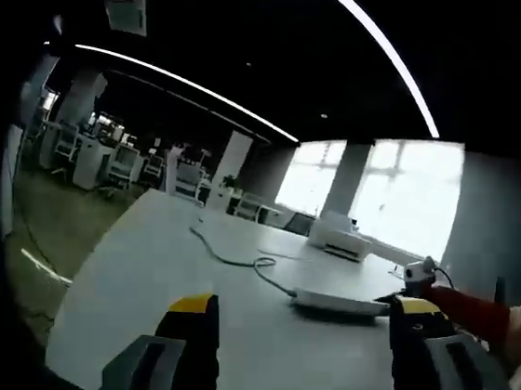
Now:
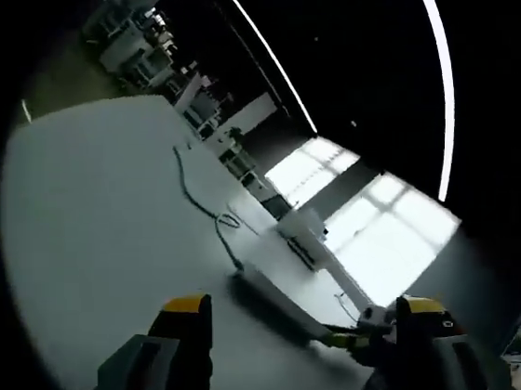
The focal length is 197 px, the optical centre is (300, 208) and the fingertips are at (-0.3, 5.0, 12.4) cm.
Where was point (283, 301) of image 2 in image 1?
[340, 302]
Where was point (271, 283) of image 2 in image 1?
[324, 295]
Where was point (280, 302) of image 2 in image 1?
[338, 304]
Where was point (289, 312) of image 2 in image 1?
[349, 308]
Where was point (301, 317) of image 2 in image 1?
[360, 306]
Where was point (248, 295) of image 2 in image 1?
[312, 312]
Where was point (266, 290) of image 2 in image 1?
[323, 301]
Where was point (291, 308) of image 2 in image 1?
[350, 304]
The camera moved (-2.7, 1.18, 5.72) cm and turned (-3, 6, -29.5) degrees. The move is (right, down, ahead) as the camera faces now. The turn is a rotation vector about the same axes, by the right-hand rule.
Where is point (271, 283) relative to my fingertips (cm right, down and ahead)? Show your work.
In image 1: (324, 295)
Lens distortion: too large to triangulate
Estimated depth ≈ 27.1 cm
Right of the camera ≈ -4.3 cm
Down from the camera ≈ 11.0 cm
Offset = (right, down, depth) - fingertips = (-4.3, 11.0, 27.1) - (-0.3, 5.0, 12.4) = (-4.0, 6.0, 14.7) cm
Between the fingers? no
